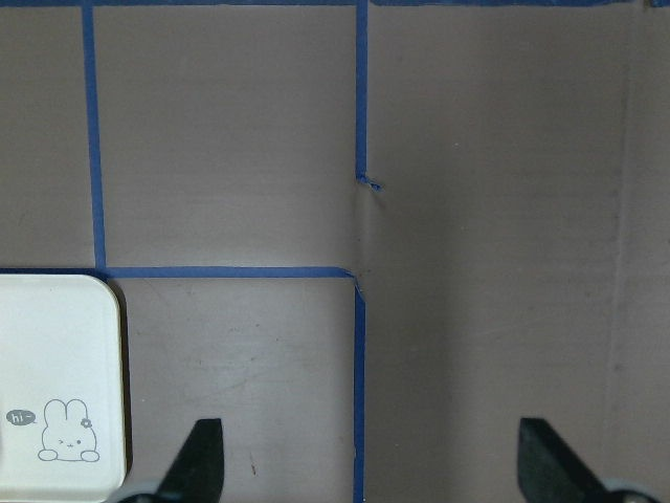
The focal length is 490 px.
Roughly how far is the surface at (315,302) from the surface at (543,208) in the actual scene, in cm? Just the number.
22.7

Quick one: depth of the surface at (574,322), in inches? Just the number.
18.0

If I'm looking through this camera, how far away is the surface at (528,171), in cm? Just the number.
44.0

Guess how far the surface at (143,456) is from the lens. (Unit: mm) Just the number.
472

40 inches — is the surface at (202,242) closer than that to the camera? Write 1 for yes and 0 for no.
1

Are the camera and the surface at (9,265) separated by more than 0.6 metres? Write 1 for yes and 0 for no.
0

